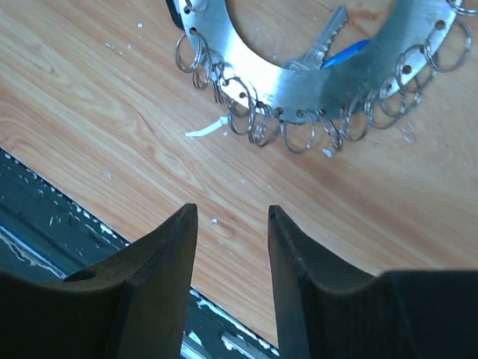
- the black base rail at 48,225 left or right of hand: left
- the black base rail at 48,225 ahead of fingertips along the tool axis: 5.9 cm
